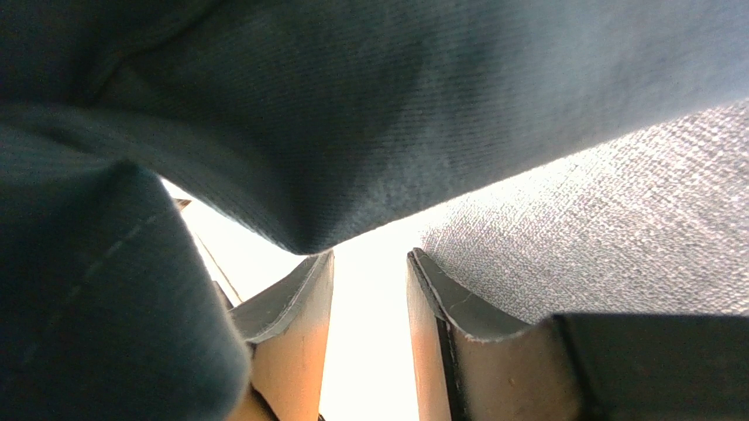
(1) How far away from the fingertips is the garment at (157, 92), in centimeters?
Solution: Roughly 9.9 centimeters
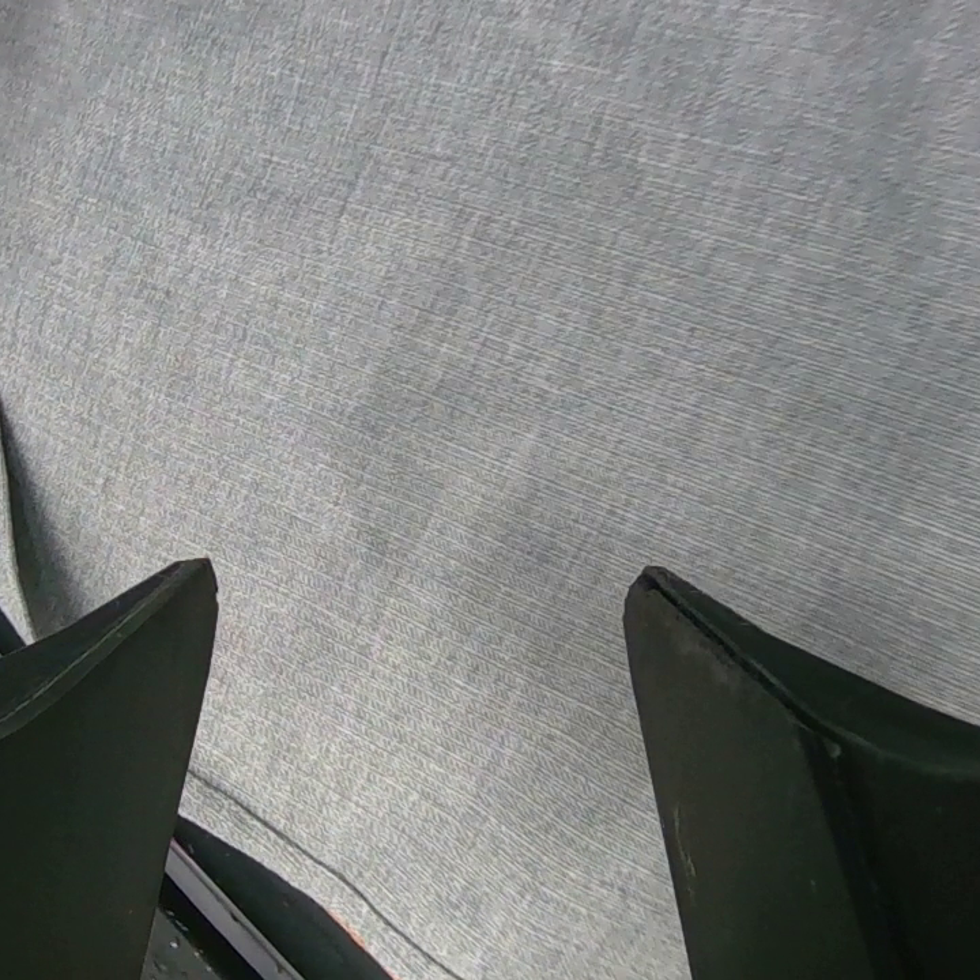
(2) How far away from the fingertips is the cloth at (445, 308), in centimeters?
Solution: Roughly 7.8 centimeters
